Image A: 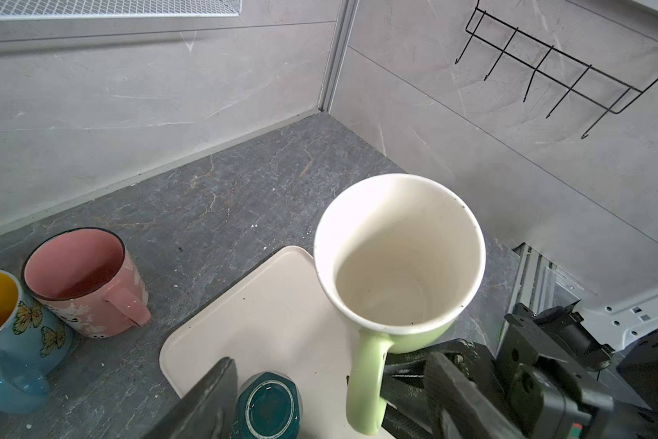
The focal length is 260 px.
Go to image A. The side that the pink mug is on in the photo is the left.
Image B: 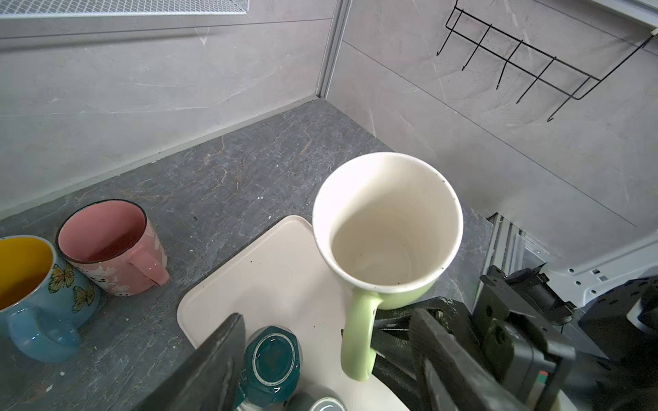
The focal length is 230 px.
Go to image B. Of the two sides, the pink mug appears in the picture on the left.
